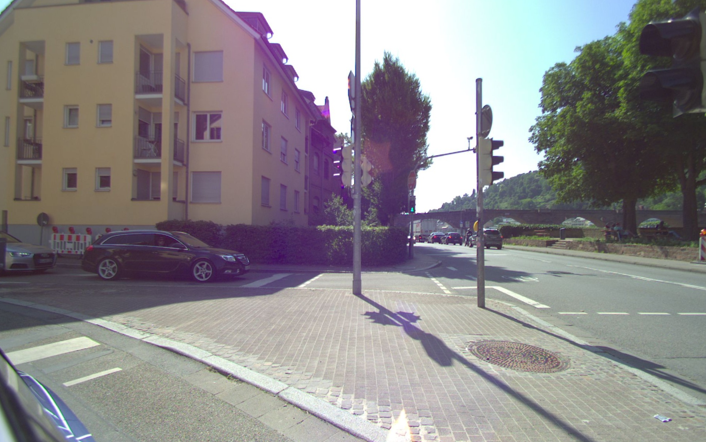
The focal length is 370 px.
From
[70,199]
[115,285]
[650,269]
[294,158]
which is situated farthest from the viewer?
[294,158]

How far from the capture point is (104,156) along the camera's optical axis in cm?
1618

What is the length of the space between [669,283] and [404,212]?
37.6 feet

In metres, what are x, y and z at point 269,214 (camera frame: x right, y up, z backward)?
(-4.40, 0.32, -19.43)

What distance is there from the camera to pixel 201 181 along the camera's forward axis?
17.2 m

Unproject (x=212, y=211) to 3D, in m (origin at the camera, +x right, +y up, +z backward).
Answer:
(-6.48, 0.42, -17.02)

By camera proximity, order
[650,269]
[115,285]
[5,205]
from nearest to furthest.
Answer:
[115,285] → [650,269] → [5,205]

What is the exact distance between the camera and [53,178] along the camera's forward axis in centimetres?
1643

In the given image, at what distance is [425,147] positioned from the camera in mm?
24515

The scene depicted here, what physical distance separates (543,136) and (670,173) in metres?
9.48

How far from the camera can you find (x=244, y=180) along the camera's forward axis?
1693 cm

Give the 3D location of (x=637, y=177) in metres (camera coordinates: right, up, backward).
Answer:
(20.78, 3.05, -27.31)

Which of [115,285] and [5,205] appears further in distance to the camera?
[5,205]

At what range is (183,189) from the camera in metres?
17.2

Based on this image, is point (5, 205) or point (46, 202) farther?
point (5, 205)

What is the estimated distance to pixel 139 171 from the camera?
16679 mm

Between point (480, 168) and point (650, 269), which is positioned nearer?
point (480, 168)

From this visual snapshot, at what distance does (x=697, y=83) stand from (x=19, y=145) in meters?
22.9

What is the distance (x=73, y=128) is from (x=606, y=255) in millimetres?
28605

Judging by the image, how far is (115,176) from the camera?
1609cm

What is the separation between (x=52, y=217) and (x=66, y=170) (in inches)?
83.7

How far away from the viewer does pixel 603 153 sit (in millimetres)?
29949

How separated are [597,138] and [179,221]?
26491mm
